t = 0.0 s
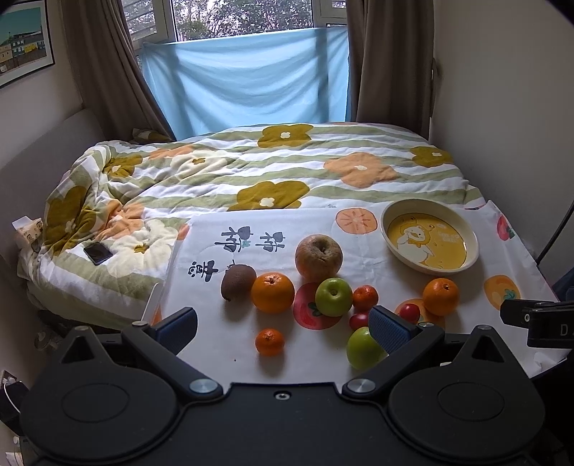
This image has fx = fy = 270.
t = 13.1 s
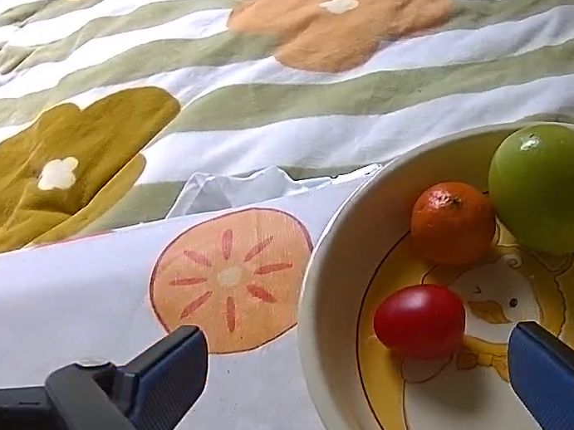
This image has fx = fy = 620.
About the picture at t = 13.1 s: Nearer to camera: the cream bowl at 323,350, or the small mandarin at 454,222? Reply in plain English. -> Going with the cream bowl.
